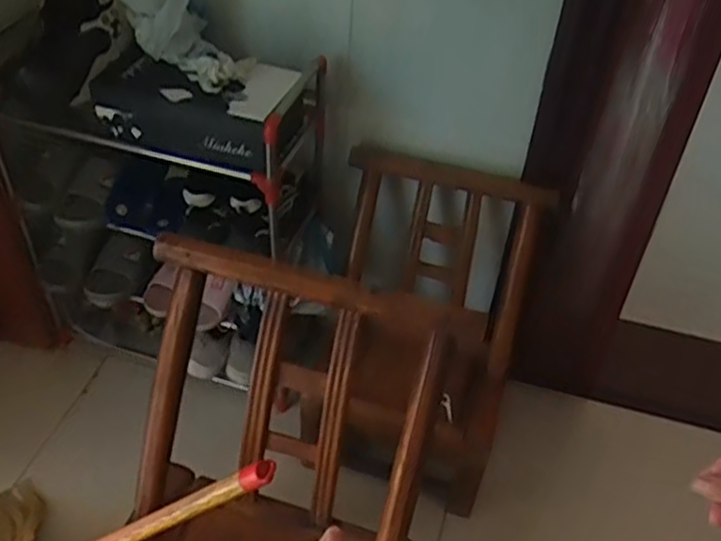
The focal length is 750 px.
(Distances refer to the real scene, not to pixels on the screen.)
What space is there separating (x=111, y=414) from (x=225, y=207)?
529 millimetres

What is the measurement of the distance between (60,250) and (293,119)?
0.62m

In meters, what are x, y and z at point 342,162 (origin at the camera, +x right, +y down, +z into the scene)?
(-0.036, -0.220, 1.537)

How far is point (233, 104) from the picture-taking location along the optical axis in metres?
1.23

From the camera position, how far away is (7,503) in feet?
4.89

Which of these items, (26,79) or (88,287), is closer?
(26,79)

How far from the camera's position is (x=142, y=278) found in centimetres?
166.7

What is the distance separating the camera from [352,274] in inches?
63.71

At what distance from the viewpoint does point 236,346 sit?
1686 millimetres

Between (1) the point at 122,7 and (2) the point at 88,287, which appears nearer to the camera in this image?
(1) the point at 122,7

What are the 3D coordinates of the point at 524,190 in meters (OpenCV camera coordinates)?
(0.313, -0.153, 1.442)

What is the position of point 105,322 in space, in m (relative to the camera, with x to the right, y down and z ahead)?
(-0.610, 0.124, 1.809)

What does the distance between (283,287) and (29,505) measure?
0.90 m

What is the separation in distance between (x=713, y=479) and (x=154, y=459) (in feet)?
2.38

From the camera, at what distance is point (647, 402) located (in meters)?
1.75

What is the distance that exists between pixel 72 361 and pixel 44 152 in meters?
0.53

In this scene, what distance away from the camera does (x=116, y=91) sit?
4.244ft

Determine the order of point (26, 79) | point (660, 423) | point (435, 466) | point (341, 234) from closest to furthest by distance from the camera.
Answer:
point (26, 79) < point (435, 466) < point (341, 234) < point (660, 423)

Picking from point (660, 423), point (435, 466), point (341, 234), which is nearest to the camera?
point (435, 466)

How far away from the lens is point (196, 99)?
123.7 centimetres

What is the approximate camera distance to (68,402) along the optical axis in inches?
67.79

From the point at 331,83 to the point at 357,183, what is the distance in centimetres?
22.2
